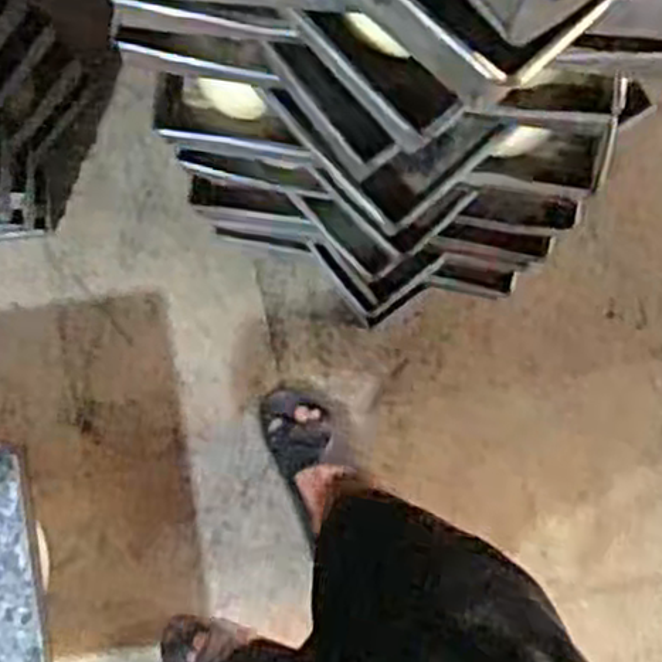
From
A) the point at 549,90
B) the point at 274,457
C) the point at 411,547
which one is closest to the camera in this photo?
the point at 411,547

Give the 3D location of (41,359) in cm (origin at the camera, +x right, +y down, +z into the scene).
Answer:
(-45.3, 4.5, 158.8)

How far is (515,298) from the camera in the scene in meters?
1.600

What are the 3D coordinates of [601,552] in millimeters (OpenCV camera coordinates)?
(382, 316, 1605)

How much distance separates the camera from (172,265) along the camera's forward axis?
158.1 cm

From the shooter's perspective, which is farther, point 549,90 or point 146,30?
point 549,90

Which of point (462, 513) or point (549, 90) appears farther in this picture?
point (462, 513)

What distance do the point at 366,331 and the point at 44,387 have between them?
1.656 ft

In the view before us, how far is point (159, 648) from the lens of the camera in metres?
1.555

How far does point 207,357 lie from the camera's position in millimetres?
1579

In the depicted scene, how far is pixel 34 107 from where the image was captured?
1.343 m

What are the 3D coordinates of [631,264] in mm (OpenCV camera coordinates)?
(431, -101, 1597)

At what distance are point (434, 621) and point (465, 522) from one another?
89.6cm

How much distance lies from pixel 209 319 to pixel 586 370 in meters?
0.561

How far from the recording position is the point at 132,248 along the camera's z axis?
1593 mm

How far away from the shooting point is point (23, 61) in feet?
4.049

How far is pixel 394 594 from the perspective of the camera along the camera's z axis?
2.408 ft

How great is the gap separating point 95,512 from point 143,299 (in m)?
0.333

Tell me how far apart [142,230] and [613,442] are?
2.520ft

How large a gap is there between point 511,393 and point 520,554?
9.14 inches

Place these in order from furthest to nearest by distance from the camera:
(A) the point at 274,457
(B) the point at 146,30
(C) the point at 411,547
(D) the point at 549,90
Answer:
(A) the point at 274,457
(D) the point at 549,90
(B) the point at 146,30
(C) the point at 411,547

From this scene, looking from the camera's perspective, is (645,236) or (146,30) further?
(645,236)

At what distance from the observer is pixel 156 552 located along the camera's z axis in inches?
61.75
